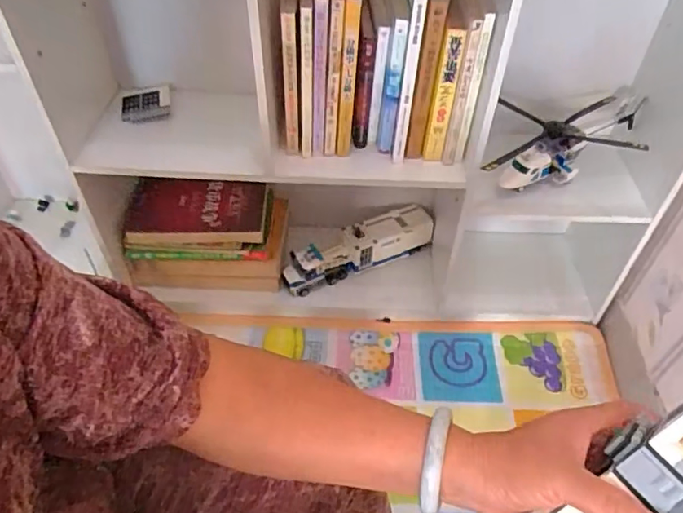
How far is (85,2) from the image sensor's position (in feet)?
2.709

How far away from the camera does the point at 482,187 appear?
2.731ft

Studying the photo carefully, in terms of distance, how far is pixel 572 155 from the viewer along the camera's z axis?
2.677ft

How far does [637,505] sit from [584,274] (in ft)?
2.703

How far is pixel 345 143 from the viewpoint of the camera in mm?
812

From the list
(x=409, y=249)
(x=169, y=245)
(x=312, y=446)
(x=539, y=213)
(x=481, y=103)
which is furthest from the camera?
(x=409, y=249)

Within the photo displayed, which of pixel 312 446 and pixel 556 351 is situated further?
pixel 556 351

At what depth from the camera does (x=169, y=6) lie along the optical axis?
2.766ft

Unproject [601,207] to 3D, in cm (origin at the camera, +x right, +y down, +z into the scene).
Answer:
(40.9, -7.7, 81.9)

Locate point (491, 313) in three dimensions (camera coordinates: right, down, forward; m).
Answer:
(0.289, 0.110, 1.016)

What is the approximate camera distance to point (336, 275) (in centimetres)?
103.3

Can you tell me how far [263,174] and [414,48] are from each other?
280 mm

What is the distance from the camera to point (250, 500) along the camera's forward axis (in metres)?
0.431

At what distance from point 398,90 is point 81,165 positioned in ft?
1.598

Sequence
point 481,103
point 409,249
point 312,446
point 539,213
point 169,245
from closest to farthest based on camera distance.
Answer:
point 312,446, point 481,103, point 539,213, point 169,245, point 409,249

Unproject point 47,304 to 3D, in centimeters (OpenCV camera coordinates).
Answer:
(-15.8, 2.6, 28.9)

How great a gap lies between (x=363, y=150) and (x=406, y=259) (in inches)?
12.75

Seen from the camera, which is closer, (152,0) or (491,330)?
(152,0)

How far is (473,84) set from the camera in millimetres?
709

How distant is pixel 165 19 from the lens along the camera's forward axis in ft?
2.845

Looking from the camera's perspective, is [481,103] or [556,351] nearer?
[481,103]

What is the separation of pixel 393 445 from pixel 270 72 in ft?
1.862

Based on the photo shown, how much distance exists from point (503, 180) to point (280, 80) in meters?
0.375
